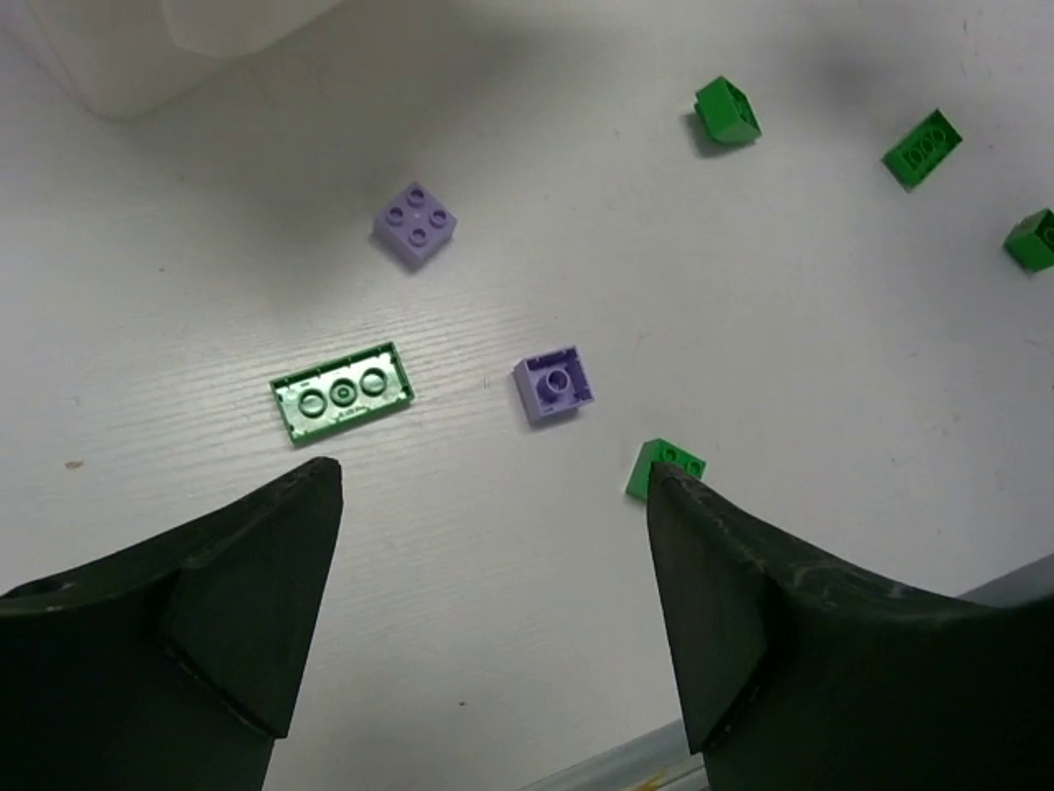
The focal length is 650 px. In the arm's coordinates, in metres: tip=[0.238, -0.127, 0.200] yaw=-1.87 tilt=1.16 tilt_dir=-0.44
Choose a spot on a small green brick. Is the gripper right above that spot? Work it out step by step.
Small green brick: pixel (722, 107)
Spot straight below the gripper: (394, 527)
Offset right in the picture ≈ 0.184 m
Offset up in the picture ≈ 0.258 m
Picture right, in the arm's axes = (cos(yaw), sin(yaw)) = (cos(-1.87), sin(-1.87)) = (-0.295, -0.956)
Picture up, in the arm's axes = (-sin(yaw), cos(yaw)) = (0.956, -0.295)
Move = offset right · picture right + offset up · picture up = 0.184 · (-0.295, -0.956) + 0.258 · (0.956, -0.295) = (0.192, -0.252) m
Target = tip + move = (0.238, -0.127) + (0.192, -0.252) = (0.430, -0.379) m
Distance to move = √(0.192² + (-0.252)²) = 0.317 m
Lined up (within 0.02 m)? 0.317 ≥ 0.02, so no
